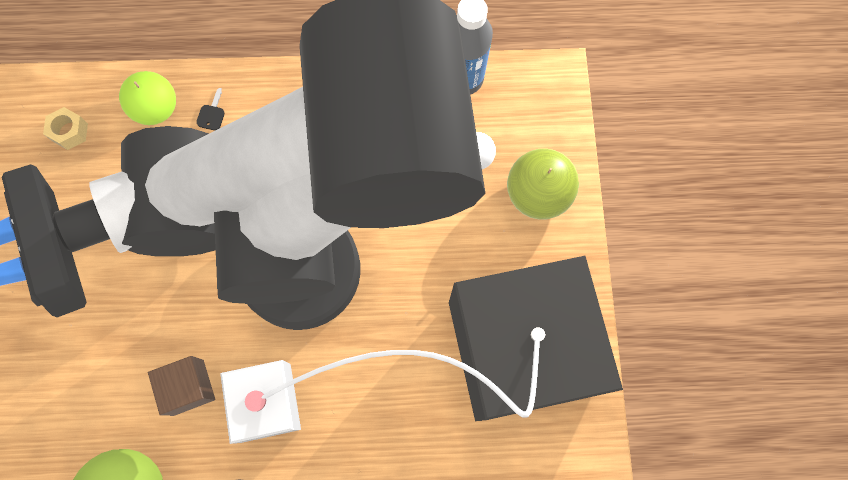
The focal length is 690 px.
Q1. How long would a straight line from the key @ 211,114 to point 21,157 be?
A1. roughly 220 mm

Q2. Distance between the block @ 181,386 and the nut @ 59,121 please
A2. roughly 350 mm

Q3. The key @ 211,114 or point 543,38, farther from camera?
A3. point 543,38

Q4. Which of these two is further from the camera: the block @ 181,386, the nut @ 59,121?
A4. the nut

